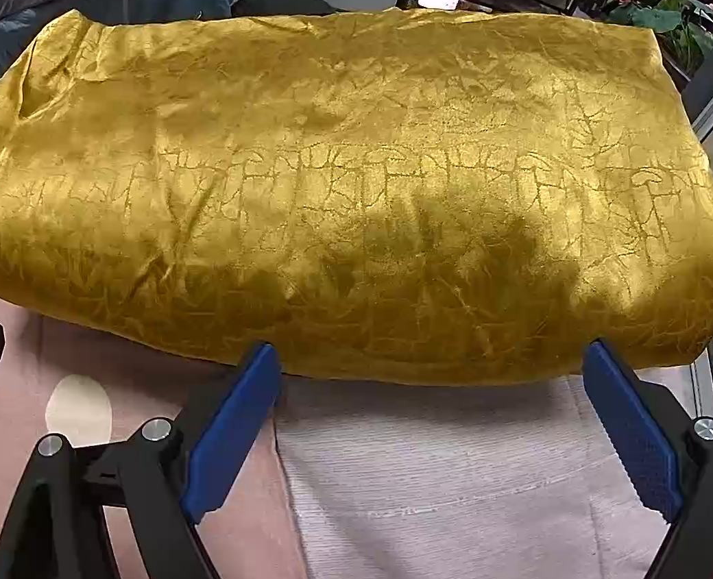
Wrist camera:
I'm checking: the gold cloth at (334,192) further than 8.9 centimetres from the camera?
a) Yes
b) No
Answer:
a) Yes
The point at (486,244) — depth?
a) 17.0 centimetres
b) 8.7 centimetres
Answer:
a) 17.0 centimetres
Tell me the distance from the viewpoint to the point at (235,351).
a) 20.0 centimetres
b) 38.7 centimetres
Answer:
a) 20.0 centimetres
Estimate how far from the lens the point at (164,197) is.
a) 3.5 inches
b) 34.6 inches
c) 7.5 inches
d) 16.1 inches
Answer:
c) 7.5 inches
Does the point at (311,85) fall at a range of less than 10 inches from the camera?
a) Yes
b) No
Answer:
a) Yes
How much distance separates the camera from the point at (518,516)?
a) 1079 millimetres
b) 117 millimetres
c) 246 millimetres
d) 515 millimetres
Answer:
c) 246 millimetres
